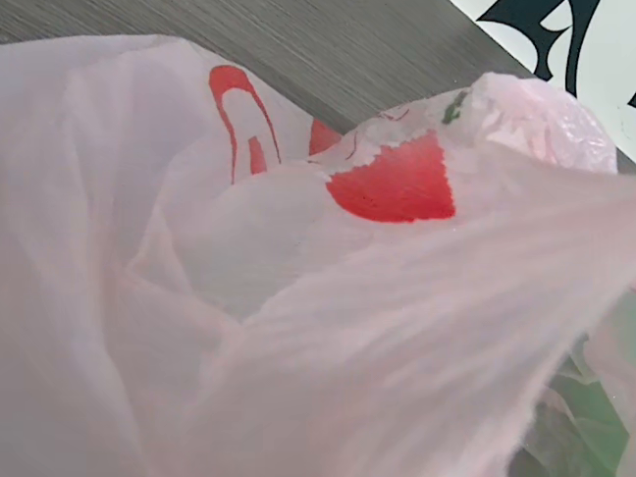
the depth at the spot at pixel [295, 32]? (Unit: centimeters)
43.8 centimeters
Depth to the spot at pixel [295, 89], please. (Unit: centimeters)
41.0 centimeters
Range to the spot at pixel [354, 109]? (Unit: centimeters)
44.2 centimeters
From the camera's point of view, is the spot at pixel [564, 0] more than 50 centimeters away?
yes
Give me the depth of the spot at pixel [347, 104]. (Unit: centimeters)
44.2 centimeters
